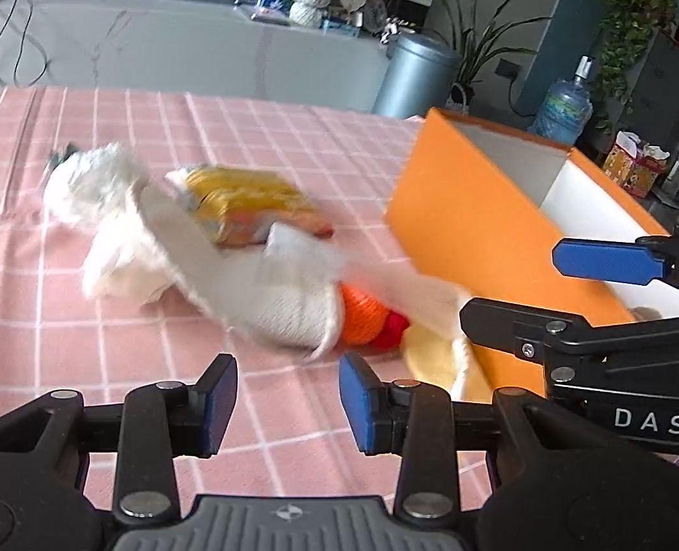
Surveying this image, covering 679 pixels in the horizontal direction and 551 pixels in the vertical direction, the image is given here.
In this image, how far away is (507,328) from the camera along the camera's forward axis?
0.540 feet

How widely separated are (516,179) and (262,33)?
125.1cm

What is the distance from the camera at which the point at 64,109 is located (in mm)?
432

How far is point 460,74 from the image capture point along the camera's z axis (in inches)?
75.14

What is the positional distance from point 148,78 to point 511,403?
1.582 metres

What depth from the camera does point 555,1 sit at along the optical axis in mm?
2033

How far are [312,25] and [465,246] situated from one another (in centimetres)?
150.3

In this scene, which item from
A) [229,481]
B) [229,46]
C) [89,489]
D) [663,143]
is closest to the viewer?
[89,489]

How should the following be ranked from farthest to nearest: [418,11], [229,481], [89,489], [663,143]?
[663,143], [418,11], [229,481], [89,489]

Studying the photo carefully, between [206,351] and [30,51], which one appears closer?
[206,351]

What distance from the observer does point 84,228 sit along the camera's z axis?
0.874ft

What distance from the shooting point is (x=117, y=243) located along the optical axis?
0.781 feet

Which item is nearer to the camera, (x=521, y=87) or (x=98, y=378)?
(x=98, y=378)

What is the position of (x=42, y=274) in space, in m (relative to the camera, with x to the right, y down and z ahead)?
(-0.190, 0.001, 0.267)

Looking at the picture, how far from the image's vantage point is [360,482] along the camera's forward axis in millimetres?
239

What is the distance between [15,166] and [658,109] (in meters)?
3.320

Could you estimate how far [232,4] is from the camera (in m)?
1.511

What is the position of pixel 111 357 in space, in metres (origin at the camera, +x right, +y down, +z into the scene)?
(-0.126, 0.047, 0.245)

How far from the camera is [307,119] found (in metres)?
0.582

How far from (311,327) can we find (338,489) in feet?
0.290

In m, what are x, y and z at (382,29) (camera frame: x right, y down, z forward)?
(0.191, -0.971, 1.734)

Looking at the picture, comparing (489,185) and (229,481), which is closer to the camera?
(229,481)

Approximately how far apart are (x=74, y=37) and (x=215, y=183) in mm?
1286
